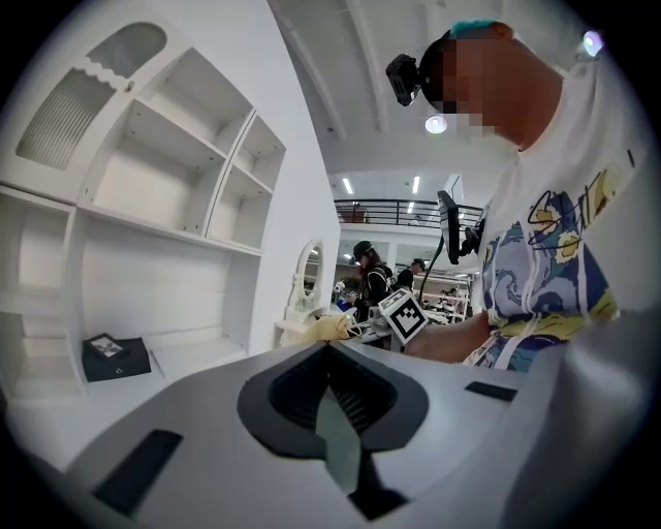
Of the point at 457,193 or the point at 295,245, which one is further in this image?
the point at 457,193

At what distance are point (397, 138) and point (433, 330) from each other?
18.194ft

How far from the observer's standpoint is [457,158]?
3384mm

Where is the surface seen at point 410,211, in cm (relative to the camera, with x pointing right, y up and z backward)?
(248.7, 164.2, -436.1)

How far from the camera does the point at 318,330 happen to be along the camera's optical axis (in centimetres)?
27.2

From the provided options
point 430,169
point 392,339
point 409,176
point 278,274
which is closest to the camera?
point 392,339

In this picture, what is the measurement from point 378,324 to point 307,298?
127.0 cm

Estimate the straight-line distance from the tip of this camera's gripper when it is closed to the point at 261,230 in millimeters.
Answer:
714

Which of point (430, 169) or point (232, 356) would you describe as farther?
point (430, 169)

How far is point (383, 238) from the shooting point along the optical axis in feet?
13.035

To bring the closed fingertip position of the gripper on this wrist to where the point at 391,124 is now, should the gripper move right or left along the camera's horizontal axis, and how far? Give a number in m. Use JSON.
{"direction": "right", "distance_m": 1.803}

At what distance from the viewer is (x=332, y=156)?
4.612 meters

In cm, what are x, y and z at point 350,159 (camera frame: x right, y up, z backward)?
(68.6, 346.8, -456.2)

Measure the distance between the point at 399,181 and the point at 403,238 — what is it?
2.425 metres

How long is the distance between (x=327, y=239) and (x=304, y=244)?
63.0cm

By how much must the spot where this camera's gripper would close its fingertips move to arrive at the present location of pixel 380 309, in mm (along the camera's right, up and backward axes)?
(87, -31, -167)

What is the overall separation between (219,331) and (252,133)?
3.558 ft

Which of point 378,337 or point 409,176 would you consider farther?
point 409,176

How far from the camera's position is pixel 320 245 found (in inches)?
68.31

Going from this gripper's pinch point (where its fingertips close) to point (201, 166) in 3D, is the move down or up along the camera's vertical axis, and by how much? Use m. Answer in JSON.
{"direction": "up", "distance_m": 0.459}

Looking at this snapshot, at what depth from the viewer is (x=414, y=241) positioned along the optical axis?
3.684 meters

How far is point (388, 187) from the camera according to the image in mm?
5012

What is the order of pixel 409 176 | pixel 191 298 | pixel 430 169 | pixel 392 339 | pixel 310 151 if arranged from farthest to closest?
pixel 409 176
pixel 430 169
pixel 310 151
pixel 191 298
pixel 392 339

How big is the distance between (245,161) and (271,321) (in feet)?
3.815

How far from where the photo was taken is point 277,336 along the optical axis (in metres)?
1.293

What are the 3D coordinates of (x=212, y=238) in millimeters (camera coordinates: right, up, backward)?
(-413, 92, -469)

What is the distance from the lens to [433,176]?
13.766ft
